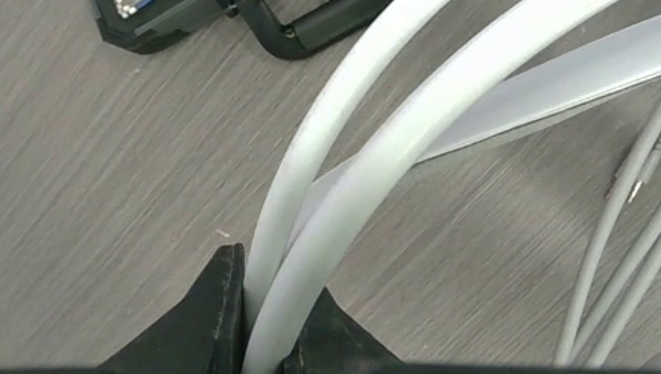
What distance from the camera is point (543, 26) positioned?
0.277ft

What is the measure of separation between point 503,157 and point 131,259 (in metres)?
0.284

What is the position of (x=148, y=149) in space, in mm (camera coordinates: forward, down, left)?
(499, -29, 142)

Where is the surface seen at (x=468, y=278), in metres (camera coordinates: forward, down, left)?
(0.438, 0.060, -0.089)

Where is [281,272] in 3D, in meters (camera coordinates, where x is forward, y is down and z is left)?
(0.092, 0.012, 0.007)

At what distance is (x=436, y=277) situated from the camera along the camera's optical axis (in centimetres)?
44.3

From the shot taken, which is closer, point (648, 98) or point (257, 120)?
point (648, 98)

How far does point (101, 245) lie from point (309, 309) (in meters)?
0.454

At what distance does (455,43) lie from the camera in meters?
0.442

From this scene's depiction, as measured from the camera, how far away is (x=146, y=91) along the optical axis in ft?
1.639

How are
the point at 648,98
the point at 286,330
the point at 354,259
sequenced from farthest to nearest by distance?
the point at 354,259, the point at 648,98, the point at 286,330

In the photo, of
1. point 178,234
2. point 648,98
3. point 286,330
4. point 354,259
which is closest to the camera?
point 286,330

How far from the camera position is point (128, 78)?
1.651 feet

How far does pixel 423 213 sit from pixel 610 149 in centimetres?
12.0

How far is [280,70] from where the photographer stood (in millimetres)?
472

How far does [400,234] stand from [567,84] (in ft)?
1.106

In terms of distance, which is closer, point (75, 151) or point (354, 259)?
point (354, 259)

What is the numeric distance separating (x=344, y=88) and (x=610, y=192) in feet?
1.159

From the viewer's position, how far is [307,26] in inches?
17.42

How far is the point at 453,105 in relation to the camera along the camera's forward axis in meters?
0.086

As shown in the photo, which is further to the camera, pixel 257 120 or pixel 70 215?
pixel 70 215

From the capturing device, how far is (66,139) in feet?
1.697

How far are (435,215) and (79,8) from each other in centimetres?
32.6
